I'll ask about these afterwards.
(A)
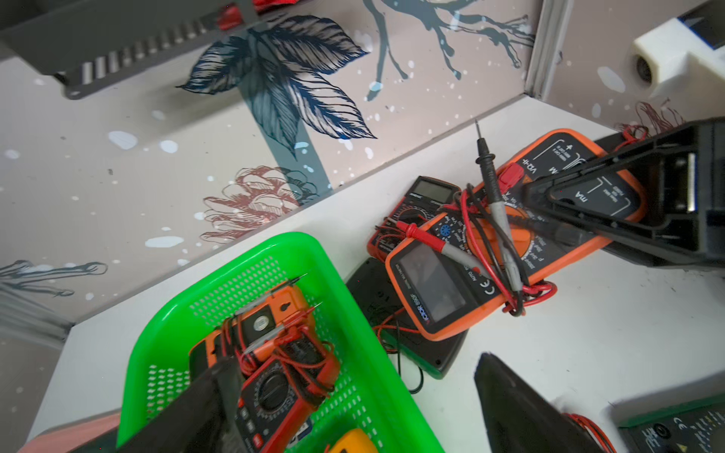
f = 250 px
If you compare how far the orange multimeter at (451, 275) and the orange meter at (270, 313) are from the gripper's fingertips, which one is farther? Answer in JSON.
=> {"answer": "orange meter"}
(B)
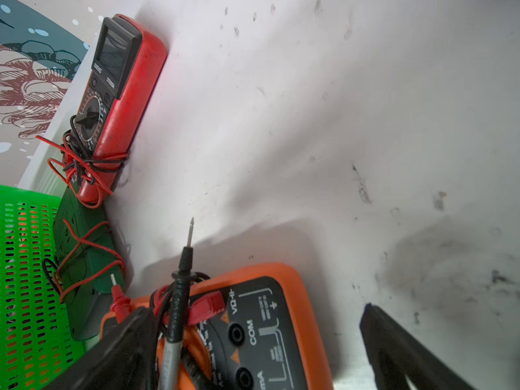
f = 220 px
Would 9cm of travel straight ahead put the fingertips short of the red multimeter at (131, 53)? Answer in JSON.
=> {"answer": true}
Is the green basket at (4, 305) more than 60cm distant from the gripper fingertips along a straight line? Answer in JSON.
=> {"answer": false}
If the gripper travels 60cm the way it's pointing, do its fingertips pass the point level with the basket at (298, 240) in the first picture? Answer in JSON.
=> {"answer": true}
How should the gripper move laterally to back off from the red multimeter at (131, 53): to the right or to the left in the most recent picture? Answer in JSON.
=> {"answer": "right"}
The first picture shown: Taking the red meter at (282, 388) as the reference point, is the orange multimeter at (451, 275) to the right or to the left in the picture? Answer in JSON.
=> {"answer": "right"}
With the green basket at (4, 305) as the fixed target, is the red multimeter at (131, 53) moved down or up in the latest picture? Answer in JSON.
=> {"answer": "down"}
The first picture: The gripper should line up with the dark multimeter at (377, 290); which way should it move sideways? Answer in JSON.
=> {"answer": "right"}
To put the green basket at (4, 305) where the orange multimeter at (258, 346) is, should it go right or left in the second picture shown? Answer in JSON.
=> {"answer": "right"}
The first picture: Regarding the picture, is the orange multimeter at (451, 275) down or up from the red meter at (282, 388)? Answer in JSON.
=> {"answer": "up"}
